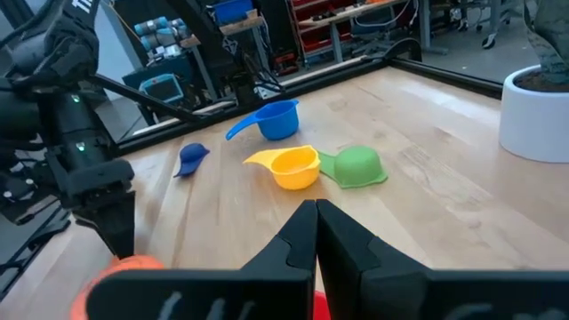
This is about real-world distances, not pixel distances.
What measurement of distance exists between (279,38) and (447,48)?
2.041 m

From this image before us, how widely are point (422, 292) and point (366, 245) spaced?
3.3 cm

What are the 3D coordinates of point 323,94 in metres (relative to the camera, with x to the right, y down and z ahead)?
(0.087, -0.158, 0.672)

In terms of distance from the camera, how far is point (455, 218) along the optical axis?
0.266 meters

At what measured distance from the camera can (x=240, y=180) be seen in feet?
1.428

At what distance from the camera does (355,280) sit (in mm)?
60

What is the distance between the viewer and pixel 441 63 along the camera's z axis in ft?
9.928

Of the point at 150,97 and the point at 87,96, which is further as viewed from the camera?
the point at 150,97

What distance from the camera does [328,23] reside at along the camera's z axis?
3148mm

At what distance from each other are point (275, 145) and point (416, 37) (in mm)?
4037

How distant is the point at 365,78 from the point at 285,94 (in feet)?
0.636

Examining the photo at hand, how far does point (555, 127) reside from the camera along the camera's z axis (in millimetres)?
273

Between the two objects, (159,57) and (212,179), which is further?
(159,57)

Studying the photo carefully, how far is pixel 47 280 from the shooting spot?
0.355 meters

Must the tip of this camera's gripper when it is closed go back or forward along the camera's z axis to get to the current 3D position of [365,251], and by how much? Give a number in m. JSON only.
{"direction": "back", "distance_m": 0.043}

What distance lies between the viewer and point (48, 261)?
389mm

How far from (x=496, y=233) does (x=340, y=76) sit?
544 mm

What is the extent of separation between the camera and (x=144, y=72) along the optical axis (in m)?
2.512

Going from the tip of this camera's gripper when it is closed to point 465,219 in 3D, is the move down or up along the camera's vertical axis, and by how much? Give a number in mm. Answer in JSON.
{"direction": "down", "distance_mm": 34}

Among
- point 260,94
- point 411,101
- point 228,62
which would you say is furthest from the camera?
point 260,94

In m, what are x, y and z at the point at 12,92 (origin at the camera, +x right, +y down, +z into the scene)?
(-0.267, -0.069, 0.280)

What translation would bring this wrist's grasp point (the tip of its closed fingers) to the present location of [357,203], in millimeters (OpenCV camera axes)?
(70, 27, 214)

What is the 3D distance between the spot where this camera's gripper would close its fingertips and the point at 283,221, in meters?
0.226

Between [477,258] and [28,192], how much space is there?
413 millimetres

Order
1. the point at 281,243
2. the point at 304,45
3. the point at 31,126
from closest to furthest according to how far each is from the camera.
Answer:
the point at 281,243 < the point at 31,126 < the point at 304,45

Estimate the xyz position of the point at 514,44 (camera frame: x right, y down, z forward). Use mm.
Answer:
(2329, -1206, 2902)

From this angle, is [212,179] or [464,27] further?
[464,27]
